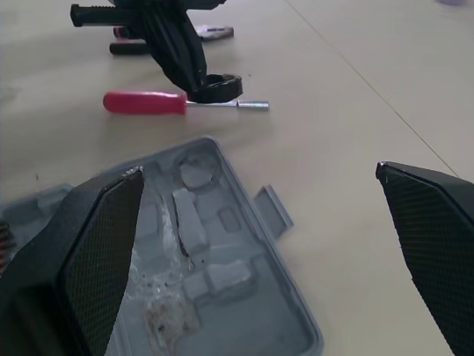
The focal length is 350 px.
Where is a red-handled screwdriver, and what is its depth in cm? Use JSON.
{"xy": [117, 100], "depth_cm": 35.5}
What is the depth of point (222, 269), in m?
0.25
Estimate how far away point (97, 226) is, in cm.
6.8
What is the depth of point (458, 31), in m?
0.45
